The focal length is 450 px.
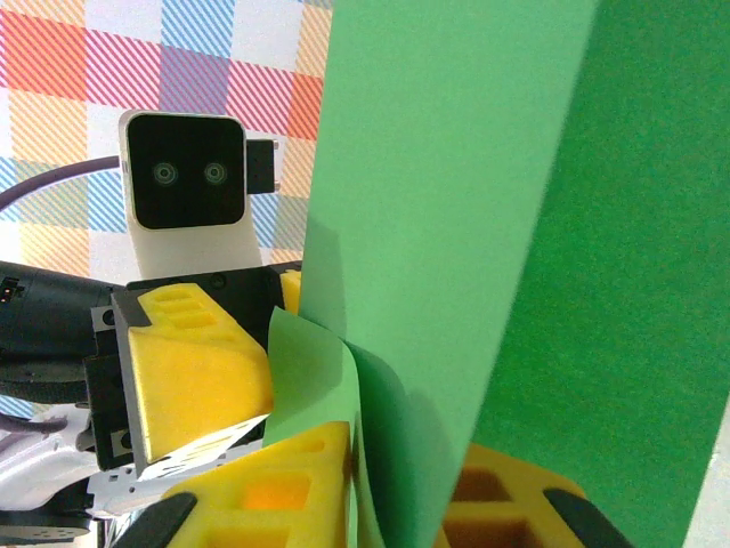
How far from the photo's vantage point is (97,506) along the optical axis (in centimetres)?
39.8

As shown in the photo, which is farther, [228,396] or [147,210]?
[147,210]

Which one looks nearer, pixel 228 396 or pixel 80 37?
pixel 228 396

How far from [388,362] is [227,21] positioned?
2.130ft

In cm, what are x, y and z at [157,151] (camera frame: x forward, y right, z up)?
(16.5, -7.5, 4.6)

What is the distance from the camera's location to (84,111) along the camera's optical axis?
0.58m

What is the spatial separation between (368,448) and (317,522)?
23 millimetres

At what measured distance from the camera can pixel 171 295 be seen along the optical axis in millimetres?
140

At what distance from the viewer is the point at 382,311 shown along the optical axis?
0.07 meters

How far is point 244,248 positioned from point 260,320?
1.24 inches

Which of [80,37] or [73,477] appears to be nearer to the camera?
[73,477]

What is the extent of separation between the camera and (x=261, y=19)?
597 millimetres

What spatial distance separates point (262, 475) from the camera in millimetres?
70

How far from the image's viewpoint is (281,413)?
0.12m

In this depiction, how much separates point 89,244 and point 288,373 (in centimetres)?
62.8

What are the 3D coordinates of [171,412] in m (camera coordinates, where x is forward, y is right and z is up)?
(0.108, -0.046, -0.033)

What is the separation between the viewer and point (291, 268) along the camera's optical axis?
0.19m

